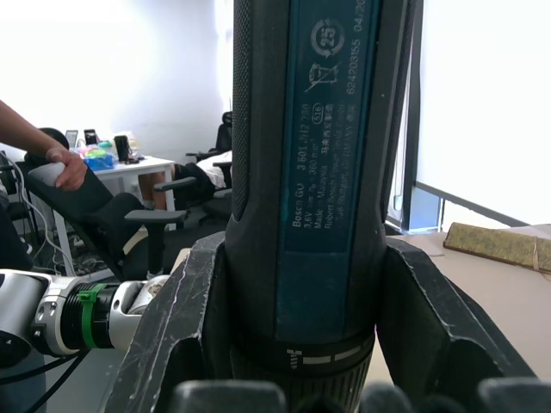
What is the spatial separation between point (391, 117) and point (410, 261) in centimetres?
3.0

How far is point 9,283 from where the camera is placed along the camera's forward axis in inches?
11.62

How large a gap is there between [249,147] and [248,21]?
22 mm

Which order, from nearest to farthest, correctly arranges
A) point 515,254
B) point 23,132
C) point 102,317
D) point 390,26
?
point 390,26 < point 102,317 < point 515,254 < point 23,132

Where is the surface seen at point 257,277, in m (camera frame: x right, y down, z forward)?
(-0.004, 0.015, 0.071)

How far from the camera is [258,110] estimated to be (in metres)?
0.062

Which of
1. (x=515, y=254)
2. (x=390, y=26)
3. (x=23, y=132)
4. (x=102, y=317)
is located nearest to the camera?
(x=390, y=26)

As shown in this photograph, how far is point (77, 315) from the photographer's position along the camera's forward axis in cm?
29.5

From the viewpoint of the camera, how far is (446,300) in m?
0.062

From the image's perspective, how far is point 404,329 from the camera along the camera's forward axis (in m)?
0.069

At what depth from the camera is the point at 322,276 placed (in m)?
0.069

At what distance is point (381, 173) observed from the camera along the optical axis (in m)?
0.065

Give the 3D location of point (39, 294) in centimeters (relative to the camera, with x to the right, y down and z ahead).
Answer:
(-21.6, 8.1, 30.2)

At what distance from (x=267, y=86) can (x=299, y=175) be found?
0.055 feet

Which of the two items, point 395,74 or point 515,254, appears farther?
point 515,254

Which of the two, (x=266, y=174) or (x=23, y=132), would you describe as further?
(x=23, y=132)

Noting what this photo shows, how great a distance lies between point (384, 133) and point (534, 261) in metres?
0.622

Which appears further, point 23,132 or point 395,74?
point 23,132

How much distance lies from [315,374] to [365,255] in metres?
0.029

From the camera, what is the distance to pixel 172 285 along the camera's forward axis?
2.60 inches

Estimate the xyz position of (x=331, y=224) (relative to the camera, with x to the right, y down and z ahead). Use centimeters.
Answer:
(1.0, 0.4, 6.5)

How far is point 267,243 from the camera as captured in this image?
0.222ft
